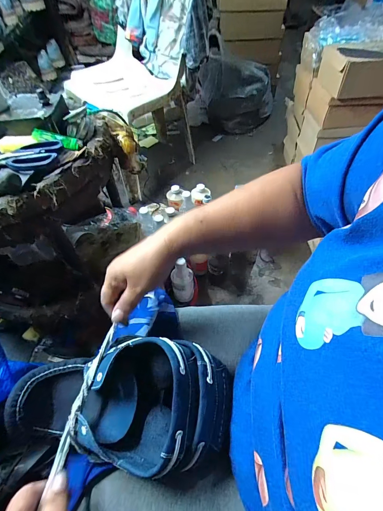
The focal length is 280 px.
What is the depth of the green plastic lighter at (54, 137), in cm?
48.1
